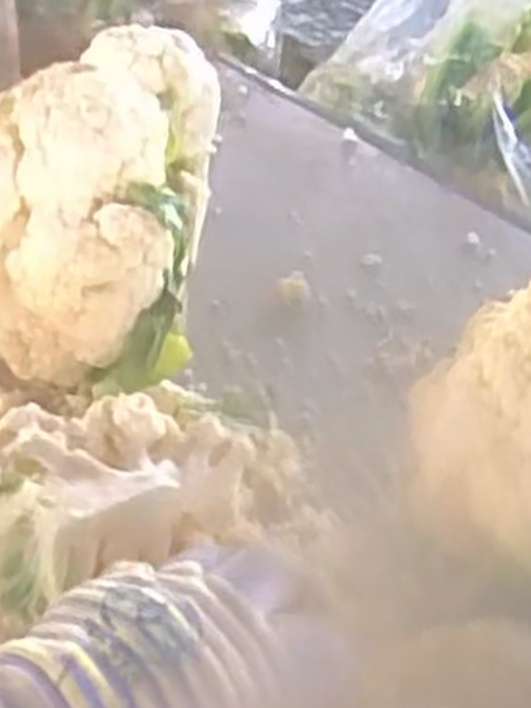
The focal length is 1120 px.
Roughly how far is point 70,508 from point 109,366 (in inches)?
7.15

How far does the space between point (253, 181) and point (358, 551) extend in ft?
1.341

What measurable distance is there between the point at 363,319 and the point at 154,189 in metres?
0.194

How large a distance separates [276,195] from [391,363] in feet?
0.727

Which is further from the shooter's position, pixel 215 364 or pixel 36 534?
pixel 215 364

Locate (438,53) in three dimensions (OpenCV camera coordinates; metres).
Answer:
(0.161, -0.279, 1.062)

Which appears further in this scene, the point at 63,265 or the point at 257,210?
the point at 257,210

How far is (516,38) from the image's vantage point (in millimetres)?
1182

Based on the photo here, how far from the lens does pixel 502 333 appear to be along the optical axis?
1.687ft

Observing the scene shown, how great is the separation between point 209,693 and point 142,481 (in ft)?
0.520

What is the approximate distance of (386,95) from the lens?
111.3 centimetres

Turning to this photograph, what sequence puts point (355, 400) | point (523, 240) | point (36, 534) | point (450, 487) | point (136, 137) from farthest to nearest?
point (523, 240) → point (355, 400) → point (136, 137) → point (450, 487) → point (36, 534)

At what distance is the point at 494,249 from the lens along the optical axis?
78.0cm

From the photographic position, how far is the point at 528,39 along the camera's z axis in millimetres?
1197

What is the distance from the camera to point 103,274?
0.547m

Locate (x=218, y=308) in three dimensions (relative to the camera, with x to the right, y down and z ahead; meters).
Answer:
(-0.030, -0.028, 0.714)

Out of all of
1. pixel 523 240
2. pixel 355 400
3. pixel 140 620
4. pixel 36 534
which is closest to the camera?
pixel 140 620

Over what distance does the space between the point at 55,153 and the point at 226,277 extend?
202mm

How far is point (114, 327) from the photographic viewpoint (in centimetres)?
56.0

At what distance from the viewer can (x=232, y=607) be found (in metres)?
0.335

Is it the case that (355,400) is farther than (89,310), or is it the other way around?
(355,400)

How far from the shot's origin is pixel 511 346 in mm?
503

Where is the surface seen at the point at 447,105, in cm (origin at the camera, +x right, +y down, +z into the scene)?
(17.1, -23.3, 106.9)
